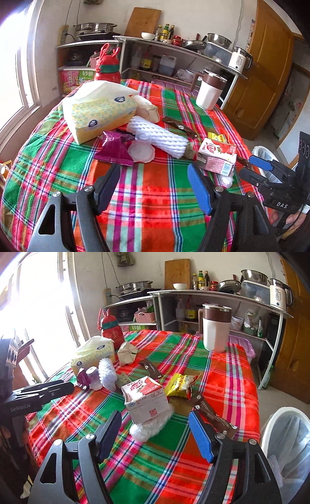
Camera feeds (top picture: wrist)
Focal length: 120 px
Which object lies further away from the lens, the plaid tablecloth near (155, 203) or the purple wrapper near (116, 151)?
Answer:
The purple wrapper
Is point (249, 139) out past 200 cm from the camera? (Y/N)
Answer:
N
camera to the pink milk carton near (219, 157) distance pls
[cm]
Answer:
17.5 cm
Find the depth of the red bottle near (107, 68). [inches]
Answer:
9.9 in
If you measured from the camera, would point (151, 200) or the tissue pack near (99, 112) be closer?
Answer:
Point (151, 200)
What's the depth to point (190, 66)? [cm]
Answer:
117.1 cm
